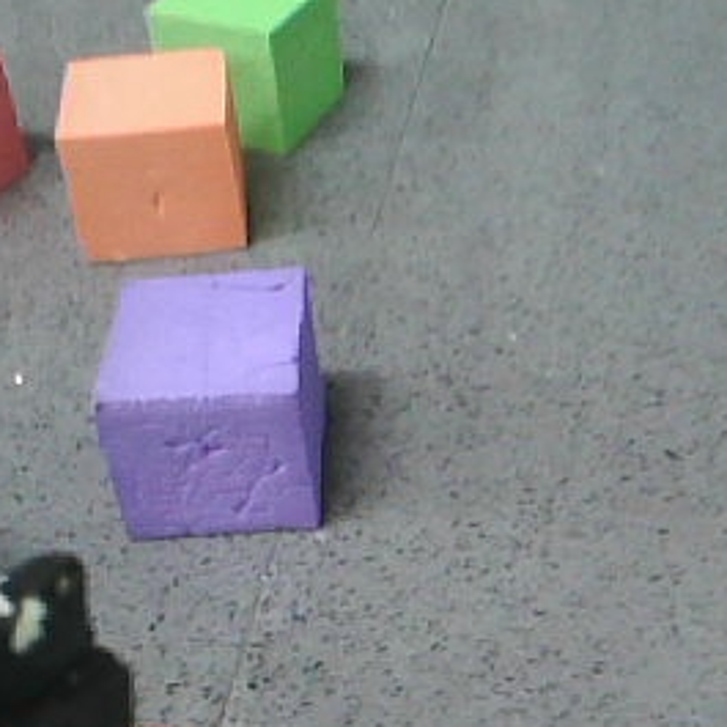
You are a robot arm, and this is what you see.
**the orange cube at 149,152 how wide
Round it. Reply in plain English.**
The orange cube at 149,152 is roughly 6 centimetres across.

